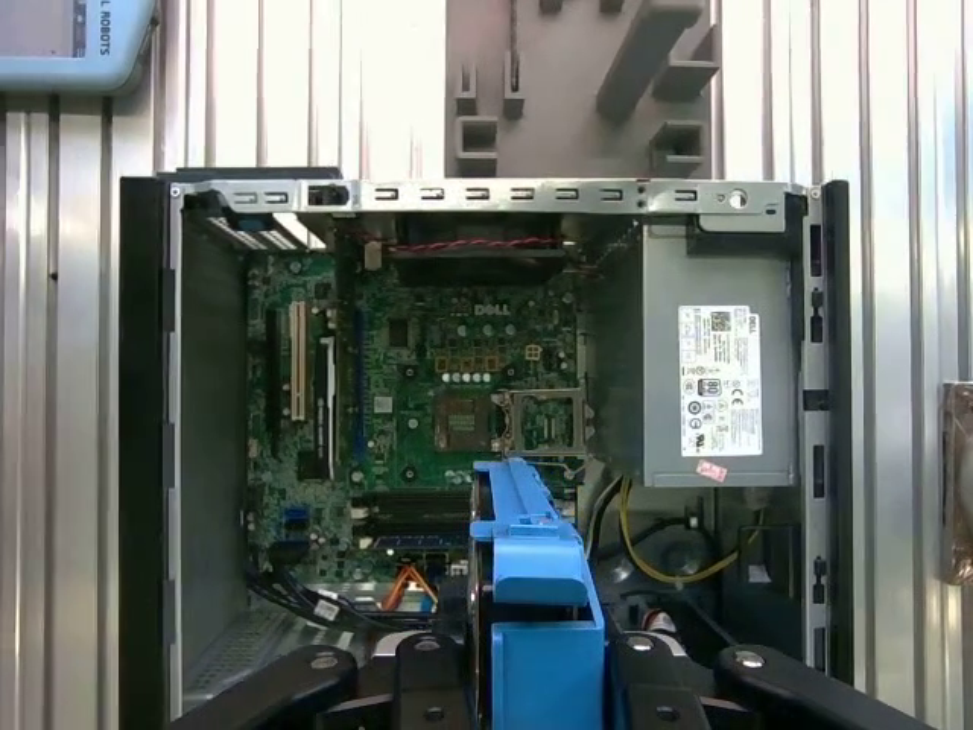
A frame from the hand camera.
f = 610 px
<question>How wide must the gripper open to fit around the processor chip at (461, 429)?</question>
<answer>about 0.039 metres</answer>
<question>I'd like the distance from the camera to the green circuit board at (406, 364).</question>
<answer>about 0.448 metres</answer>
